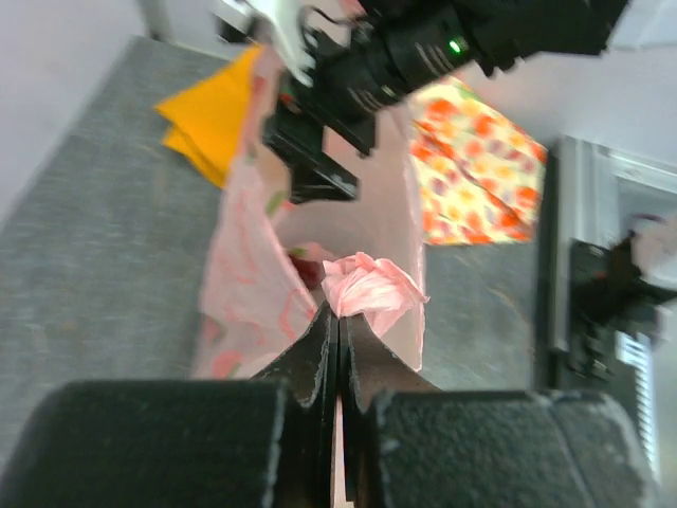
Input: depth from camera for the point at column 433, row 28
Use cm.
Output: 25.4
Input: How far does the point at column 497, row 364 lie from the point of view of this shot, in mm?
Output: 534
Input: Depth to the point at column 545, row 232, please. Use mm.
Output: 633
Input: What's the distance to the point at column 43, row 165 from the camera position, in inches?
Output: 21.6
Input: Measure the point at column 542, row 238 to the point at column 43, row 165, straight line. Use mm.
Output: 713
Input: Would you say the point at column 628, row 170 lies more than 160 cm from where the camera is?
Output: no
